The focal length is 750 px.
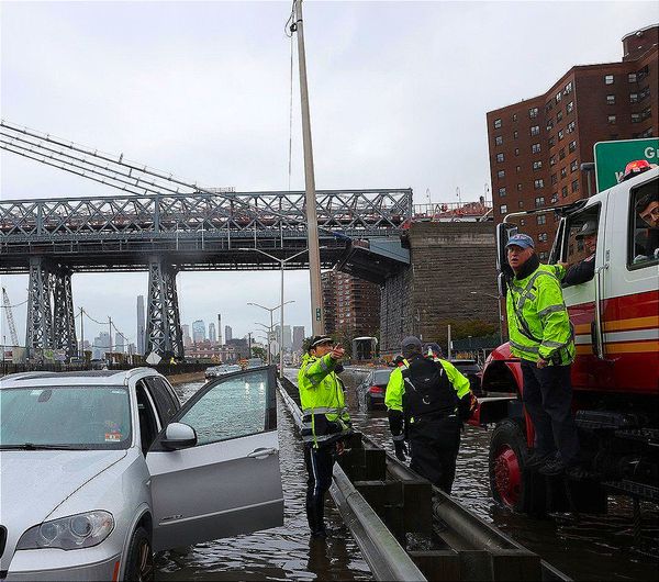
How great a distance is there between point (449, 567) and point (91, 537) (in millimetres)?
2223

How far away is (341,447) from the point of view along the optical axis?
8.01 m

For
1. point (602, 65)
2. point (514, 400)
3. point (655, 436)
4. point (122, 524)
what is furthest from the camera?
point (602, 65)

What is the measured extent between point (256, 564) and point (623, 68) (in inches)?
3014

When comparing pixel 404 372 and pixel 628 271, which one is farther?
pixel 404 372

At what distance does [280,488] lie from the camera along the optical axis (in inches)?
242

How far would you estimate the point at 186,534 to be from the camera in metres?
5.64

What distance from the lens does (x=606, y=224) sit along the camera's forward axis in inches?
245

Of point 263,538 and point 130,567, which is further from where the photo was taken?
point 263,538

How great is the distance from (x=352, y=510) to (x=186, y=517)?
162cm

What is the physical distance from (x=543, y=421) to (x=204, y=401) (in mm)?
2910

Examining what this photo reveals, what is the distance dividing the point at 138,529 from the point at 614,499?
20.8 ft

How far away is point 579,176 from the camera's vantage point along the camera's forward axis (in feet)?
252

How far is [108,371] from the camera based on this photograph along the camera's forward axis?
651 cm

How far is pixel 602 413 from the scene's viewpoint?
5.98 meters

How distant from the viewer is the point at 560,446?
19.9ft

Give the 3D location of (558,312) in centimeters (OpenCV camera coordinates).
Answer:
(183, 17, 601)

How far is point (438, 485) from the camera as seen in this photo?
7883 millimetres

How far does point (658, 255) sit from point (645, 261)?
16cm

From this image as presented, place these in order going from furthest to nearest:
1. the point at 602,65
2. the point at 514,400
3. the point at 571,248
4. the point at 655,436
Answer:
the point at 602,65
the point at 514,400
the point at 571,248
the point at 655,436

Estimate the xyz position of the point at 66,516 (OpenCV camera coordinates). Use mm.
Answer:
(-1524, 1308, 4352)

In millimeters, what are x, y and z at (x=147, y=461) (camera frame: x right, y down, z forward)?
(-1341, 1260, 5543)

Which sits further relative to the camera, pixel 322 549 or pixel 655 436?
pixel 322 549
